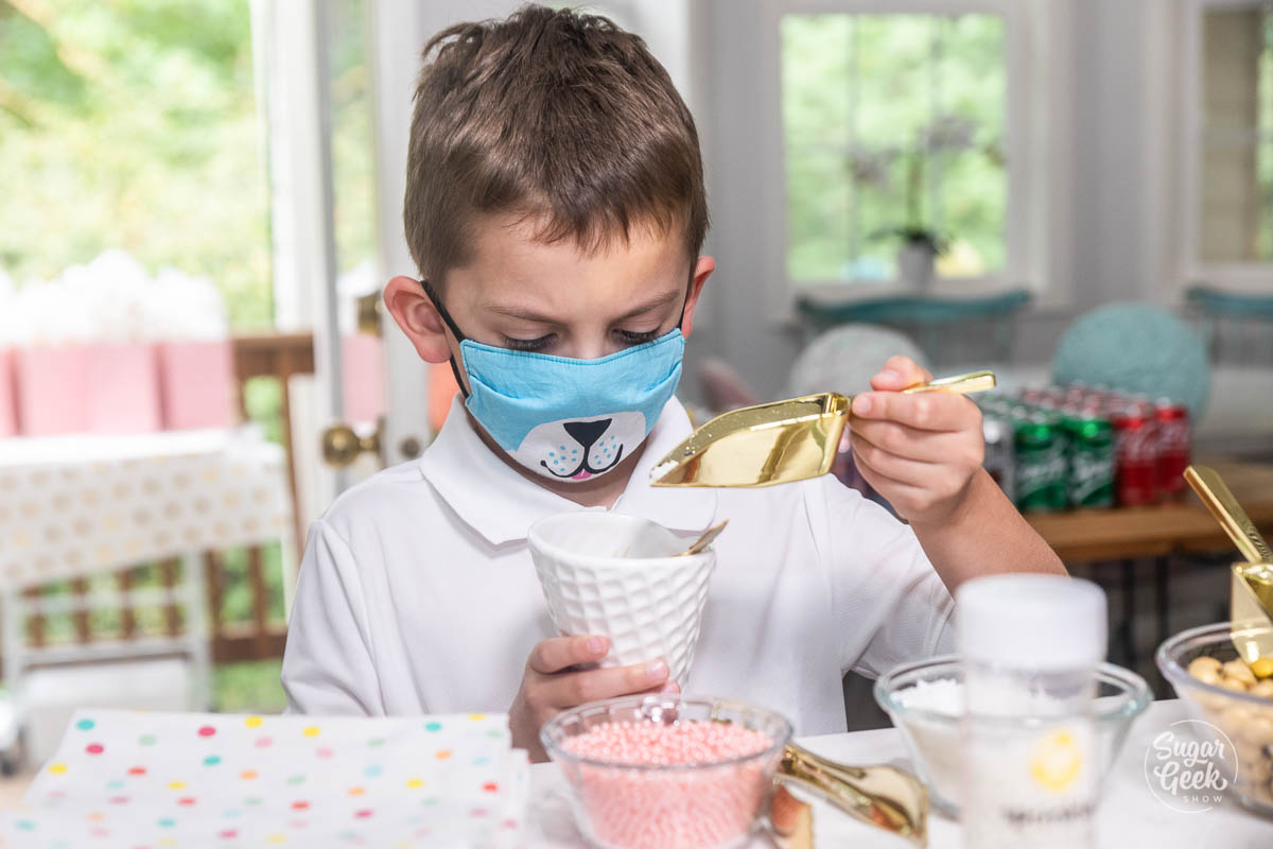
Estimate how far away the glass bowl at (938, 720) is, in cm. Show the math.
Endpoints: (901, 732), (1153, 697)
True size ≈ 11.4 cm
Size in pixels = √((1153 - 901)² + (732 - 697)²) = 254 px
Focal length ≈ 1200 px
Distance = focal length × true size / size in pixels = 1200 × 11.4 / 254 = 53.9 cm
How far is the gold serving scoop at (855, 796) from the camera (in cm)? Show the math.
Endpoints: (783, 750), (928, 817)
True size ≈ 7.2 cm
Size in pixels = √((928 - 783)² + (817 - 750)²) = 160 px
Distance = focal length × true size / size in pixels = 1200 × 7.2 / 160 = 54.0 cm
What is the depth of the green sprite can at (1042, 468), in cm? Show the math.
Endpoints: (1037, 412), (1041, 512)
True size ≈ 16.0 cm
Size in pixels = √((1041 - 1037)² + (512 - 412)²) = 100 px
Distance = focal length × true size / size in pixels = 1200 × 16.0 / 100 = 192.0 cm
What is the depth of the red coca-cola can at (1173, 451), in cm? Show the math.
Endpoints: (1172, 403), (1175, 501)
True size ≈ 16.4 cm
Size in pixels = √((1175 - 1172)² + (501 - 403)²) = 98 px
Distance = focal length × true size / size in pixels = 1200 × 16.4 / 98 = 200.8 cm
